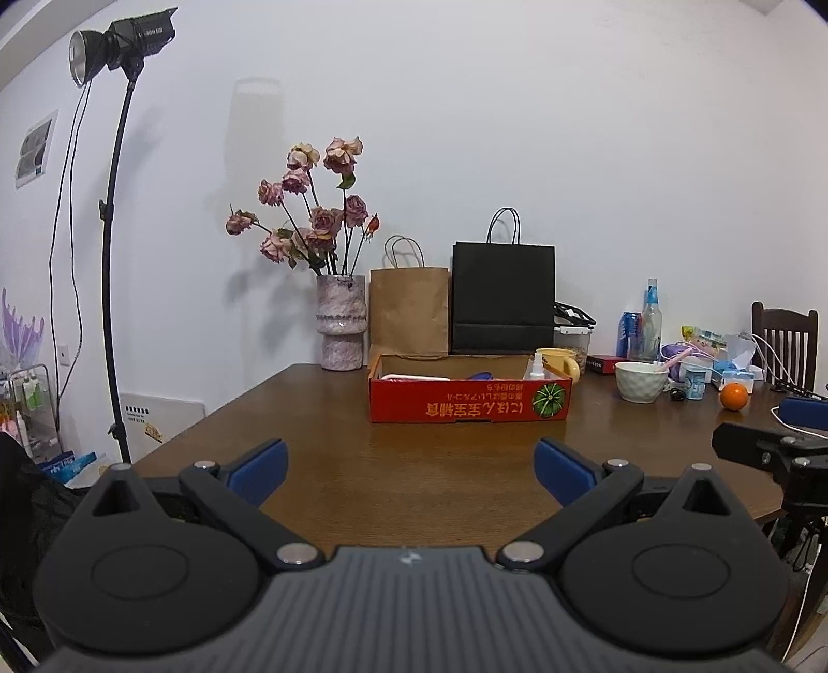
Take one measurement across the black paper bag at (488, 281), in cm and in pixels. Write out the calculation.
Real span ≈ 25.4 cm
Edge pixels: (452, 281), (554, 281)
Span in pixels = 554 − 452 = 102 px
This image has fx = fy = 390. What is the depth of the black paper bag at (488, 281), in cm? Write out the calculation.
Distance = focal length × real span ÷ span in pixels = 390 × 25.4 ÷ 102 = 97.1 cm
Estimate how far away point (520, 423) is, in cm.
59.1
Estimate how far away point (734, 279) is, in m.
0.958
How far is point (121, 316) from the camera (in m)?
1.098
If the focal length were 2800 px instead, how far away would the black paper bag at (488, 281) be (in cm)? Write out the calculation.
Distance = focal length × real span ÷ span in pixels = 2800 × 25.4 ÷ 102 = 697.3 cm
